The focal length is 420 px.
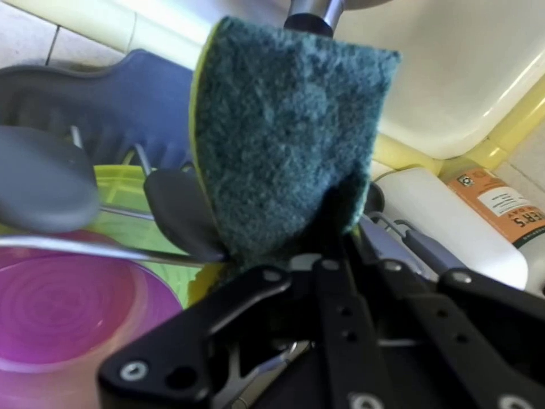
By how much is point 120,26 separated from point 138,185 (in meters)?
0.10

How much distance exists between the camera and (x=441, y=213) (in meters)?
0.33

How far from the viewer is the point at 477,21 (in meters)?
0.37

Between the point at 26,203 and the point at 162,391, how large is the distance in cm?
7.4

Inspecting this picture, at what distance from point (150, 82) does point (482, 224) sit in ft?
0.87

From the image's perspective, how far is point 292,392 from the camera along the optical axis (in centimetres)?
8.2

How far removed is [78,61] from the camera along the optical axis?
0.23m

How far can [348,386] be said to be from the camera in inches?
2.86

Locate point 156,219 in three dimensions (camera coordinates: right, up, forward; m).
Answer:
(-0.045, -0.006, 0.159)

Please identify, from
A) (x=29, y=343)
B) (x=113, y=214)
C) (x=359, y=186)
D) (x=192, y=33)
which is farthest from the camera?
(x=192, y=33)

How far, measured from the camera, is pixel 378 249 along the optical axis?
22.7 centimetres

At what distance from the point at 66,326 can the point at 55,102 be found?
12.8cm

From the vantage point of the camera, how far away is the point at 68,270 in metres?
0.23

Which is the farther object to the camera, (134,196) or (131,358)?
(134,196)

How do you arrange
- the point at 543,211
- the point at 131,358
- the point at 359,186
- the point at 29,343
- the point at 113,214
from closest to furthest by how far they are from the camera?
the point at 131,358 < the point at 359,186 < the point at 113,214 < the point at 29,343 < the point at 543,211

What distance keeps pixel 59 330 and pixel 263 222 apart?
0.17 m

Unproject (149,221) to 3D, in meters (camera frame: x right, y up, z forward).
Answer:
(-0.061, -0.008, 0.204)

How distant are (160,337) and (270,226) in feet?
0.21

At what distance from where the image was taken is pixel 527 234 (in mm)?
336

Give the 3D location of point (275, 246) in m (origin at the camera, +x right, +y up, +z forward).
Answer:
(0.001, -0.015, 0.154)

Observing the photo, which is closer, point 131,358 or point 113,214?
point 131,358

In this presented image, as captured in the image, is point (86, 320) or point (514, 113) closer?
point (86, 320)

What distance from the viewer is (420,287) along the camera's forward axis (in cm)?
11.7
